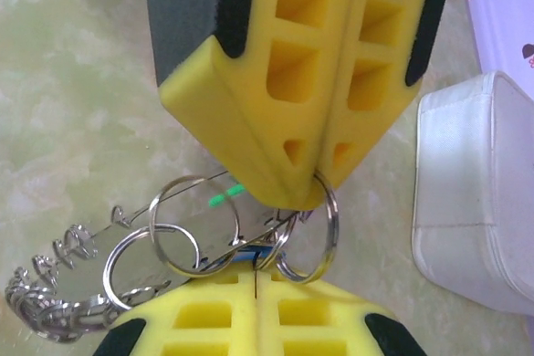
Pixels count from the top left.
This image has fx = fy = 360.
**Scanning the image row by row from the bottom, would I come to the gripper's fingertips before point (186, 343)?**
no

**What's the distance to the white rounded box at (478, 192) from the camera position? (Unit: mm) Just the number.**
361

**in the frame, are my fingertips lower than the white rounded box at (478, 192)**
yes

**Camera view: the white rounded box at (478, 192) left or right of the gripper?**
right

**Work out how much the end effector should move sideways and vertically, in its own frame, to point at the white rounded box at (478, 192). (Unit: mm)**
235 to the right; 130 down

